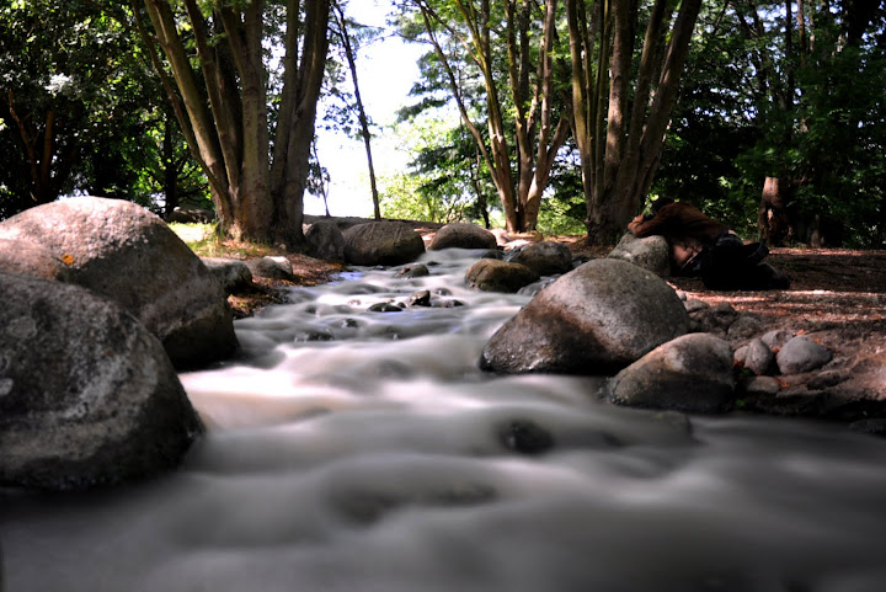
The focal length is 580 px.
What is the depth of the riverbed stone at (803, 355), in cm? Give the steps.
Edges: (776, 355), (831, 355)
Real size ≈ 37.9 cm
Size in the image = 831 - 776 = 55 px
Depth = focal length · real size / size in the image = 580 · 37.9 / 55 = 399.7 cm
